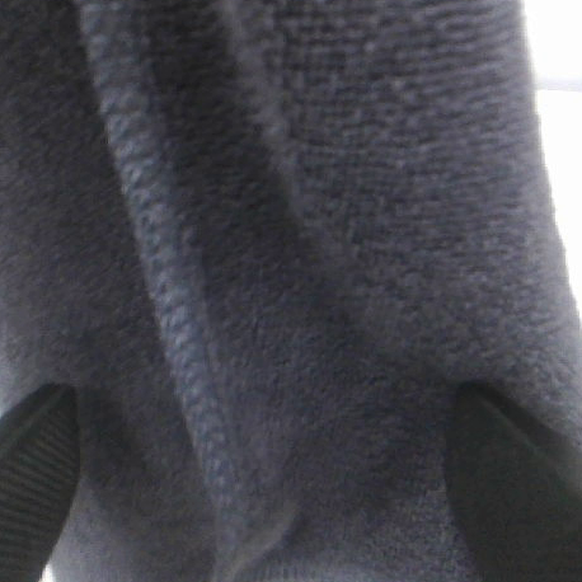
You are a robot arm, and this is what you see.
> Give the straight-line distance between the towel at (263,261) and the tool tip. Give it in m.
0.033 m
